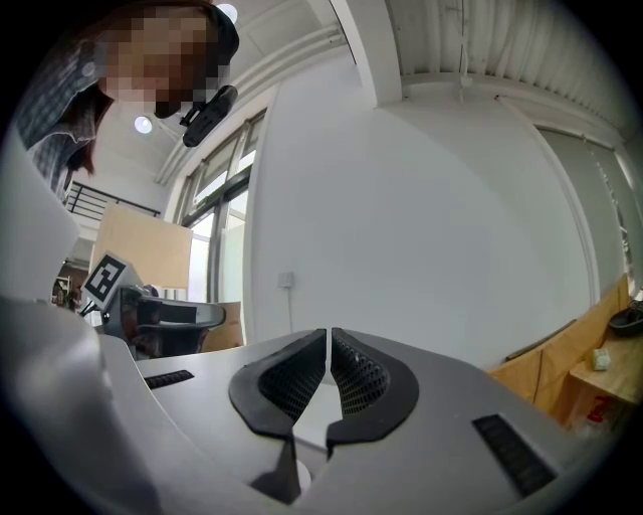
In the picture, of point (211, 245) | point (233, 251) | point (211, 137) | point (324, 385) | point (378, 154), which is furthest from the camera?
point (211, 137)

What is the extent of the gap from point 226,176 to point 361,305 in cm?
251.9

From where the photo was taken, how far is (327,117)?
3.194 feet

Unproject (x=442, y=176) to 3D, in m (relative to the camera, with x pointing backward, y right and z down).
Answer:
(-0.615, 0.580, -0.407)

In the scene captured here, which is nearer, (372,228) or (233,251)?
(372,228)

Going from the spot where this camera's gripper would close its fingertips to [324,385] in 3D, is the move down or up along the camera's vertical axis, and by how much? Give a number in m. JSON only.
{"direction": "down", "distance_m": 0.506}

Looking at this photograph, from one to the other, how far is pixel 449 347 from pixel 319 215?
91.0cm

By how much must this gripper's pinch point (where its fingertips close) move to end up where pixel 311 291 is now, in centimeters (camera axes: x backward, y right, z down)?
(-67.3, -8.1, 13.1)

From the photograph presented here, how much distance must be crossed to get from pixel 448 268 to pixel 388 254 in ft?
0.906

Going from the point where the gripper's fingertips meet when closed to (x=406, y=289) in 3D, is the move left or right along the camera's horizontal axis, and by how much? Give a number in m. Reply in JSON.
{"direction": "right", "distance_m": 0.345}

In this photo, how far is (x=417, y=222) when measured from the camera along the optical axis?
0.637 m

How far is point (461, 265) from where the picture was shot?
53.6cm

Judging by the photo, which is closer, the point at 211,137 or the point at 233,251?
the point at 233,251

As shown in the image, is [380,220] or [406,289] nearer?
[406,289]

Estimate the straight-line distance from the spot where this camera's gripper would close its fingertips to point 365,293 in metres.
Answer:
0.608

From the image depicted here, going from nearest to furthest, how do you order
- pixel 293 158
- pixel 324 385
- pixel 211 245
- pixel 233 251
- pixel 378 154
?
pixel 324 385
pixel 378 154
pixel 293 158
pixel 233 251
pixel 211 245

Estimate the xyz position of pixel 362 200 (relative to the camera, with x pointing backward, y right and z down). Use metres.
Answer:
(-0.756, 0.174, -0.289)

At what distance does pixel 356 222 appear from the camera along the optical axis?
0.749 m

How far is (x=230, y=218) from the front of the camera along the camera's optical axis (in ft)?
5.768

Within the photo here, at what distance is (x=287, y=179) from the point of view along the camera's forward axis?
0.986m

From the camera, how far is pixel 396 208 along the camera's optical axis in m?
0.684

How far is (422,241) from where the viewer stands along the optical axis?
2.027ft

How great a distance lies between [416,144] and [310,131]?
799 millimetres

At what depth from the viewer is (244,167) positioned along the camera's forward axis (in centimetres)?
178.3

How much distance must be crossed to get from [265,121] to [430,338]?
239.0cm

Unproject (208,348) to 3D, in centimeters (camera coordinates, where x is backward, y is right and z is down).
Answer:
(-71.1, -75.1, 57.7)

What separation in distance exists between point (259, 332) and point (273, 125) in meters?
1.898
